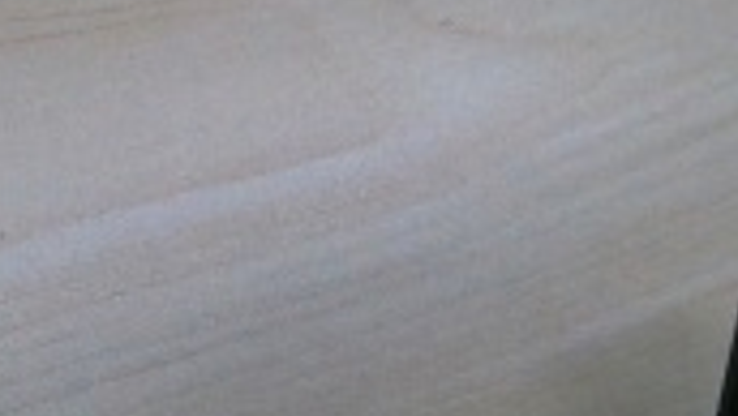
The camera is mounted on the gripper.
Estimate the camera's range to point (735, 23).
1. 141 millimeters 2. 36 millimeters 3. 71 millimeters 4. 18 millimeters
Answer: 1.
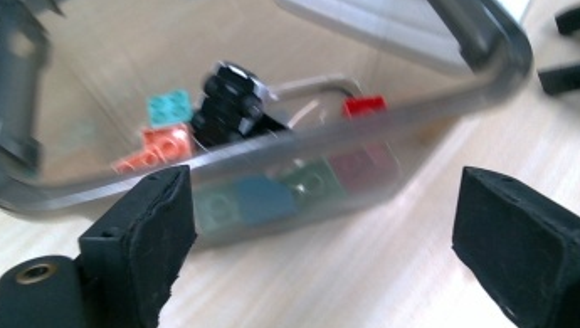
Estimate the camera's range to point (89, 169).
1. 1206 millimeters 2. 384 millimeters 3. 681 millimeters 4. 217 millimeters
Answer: 4.
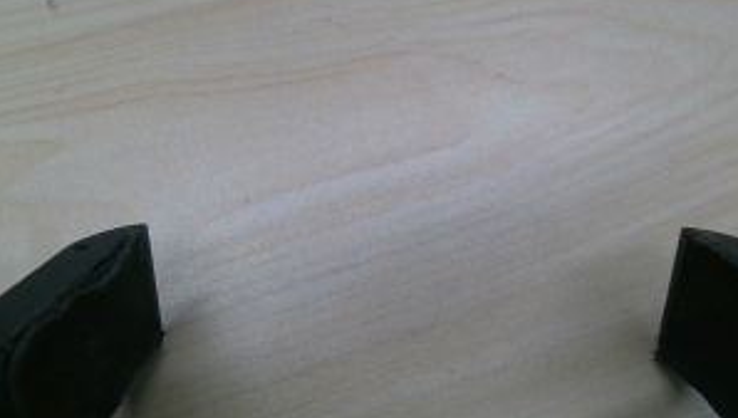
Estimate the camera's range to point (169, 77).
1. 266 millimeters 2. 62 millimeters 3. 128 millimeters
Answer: 3.
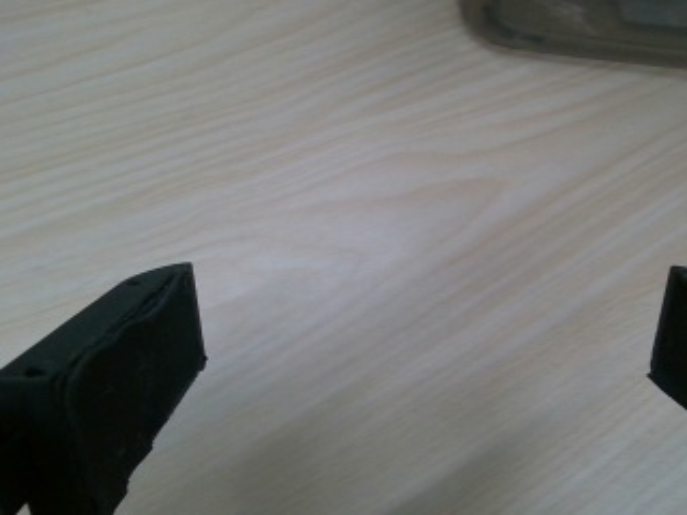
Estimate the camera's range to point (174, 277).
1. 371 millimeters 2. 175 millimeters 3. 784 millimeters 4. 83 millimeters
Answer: 4.
